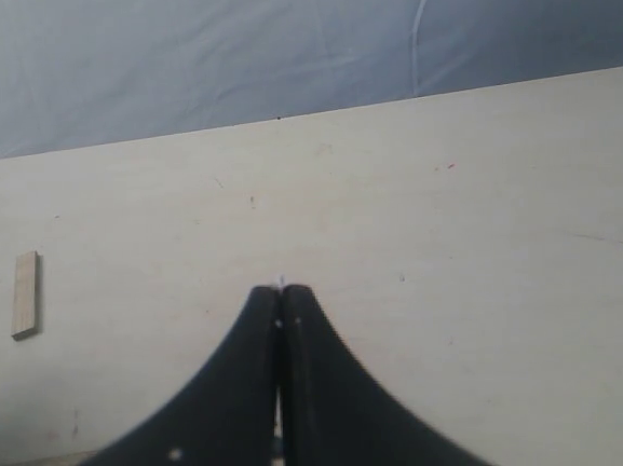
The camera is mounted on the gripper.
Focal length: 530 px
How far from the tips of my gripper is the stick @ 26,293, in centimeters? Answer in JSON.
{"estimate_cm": 41.3}
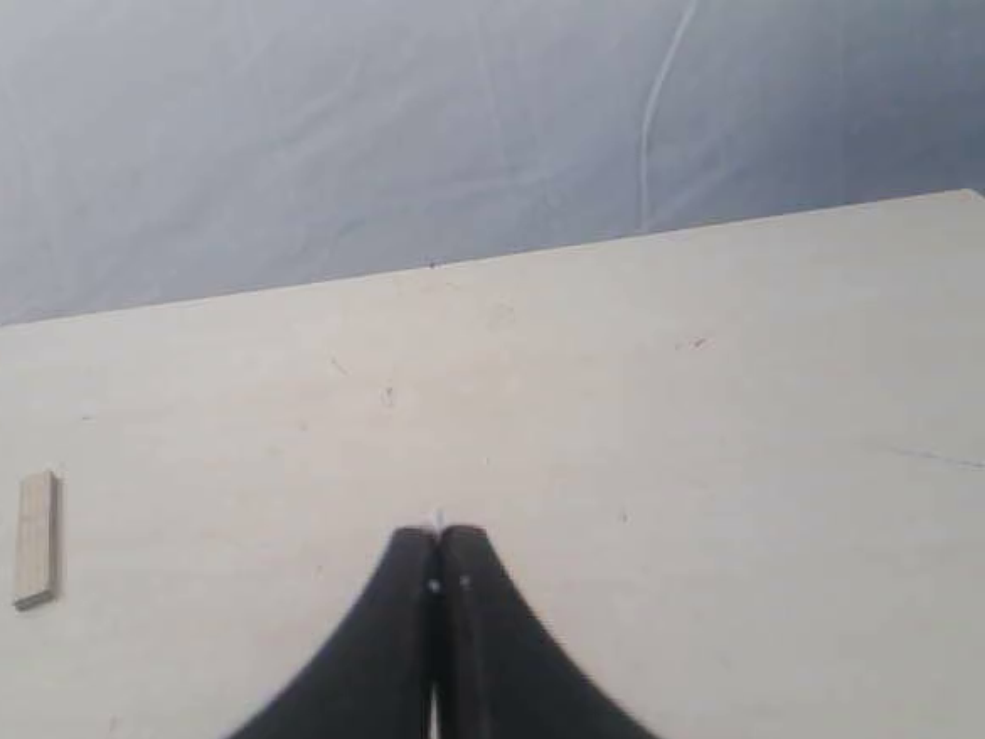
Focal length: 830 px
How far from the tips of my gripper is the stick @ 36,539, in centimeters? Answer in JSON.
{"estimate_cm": 41.3}
